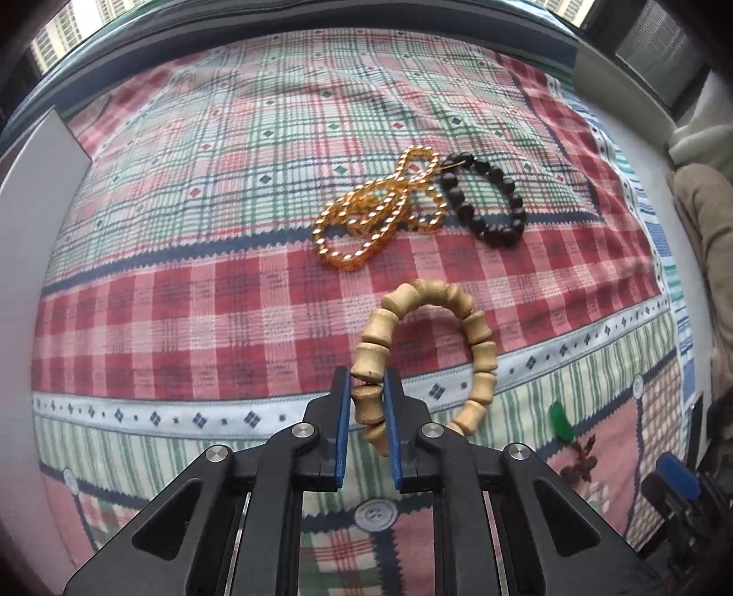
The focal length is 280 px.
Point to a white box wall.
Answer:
(32, 220)

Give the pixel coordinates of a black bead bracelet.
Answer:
(486, 202)

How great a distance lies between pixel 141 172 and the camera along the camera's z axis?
0.556ft

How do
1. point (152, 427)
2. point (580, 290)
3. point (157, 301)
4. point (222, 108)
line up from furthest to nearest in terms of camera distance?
point (222, 108) > point (580, 290) > point (157, 301) > point (152, 427)

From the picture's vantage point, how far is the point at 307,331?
0.147 meters

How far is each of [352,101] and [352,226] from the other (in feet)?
0.466

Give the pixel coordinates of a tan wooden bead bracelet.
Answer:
(477, 339)

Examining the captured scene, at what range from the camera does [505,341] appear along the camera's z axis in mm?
154

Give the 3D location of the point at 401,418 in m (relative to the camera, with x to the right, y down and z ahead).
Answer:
(0.012, 0.036, 0.084)

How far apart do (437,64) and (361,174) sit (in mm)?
231

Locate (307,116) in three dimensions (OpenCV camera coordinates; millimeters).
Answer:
(-47, -155, 195)

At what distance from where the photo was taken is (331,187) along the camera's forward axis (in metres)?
0.174

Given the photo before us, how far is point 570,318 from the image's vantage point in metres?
0.164

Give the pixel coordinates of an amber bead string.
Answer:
[371,216]

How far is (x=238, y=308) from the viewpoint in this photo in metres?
0.147

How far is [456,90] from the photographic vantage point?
0.745 feet

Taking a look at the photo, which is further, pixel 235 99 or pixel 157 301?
pixel 235 99

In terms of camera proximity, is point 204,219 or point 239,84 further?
point 239,84

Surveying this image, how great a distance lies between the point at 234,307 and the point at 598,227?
30.3 cm

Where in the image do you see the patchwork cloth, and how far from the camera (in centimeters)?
(183, 312), 14.2 centimeters

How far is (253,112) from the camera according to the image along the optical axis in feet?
0.636

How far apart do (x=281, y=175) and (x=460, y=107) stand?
0.190 meters
